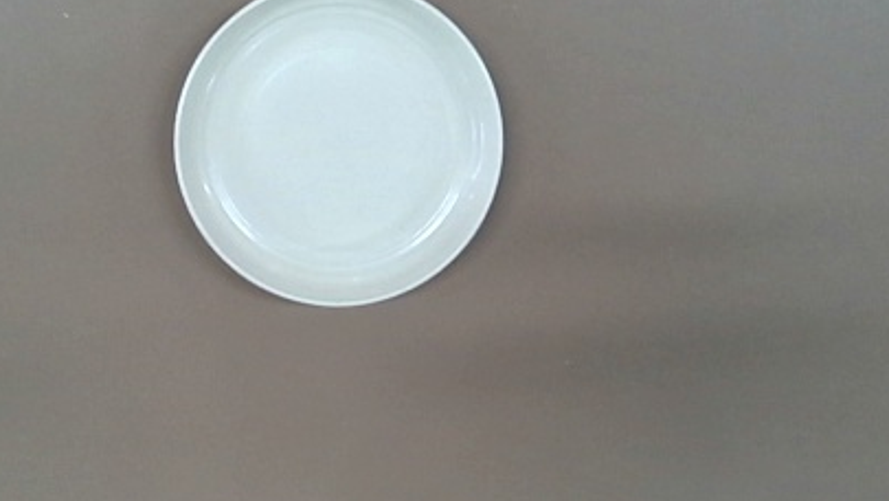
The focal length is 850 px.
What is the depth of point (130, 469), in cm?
58.7
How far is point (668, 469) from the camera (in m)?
0.598
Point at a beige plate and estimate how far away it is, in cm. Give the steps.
Location: (341, 143)
Edges: (174, 142), (503, 142)
Span in the image = 503 − 174 = 329 px
Real span ≈ 19.9 cm
Depth = focal length × real span / span in the image = 850 × 19.9 / 329 = 51.4 cm
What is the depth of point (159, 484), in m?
0.591
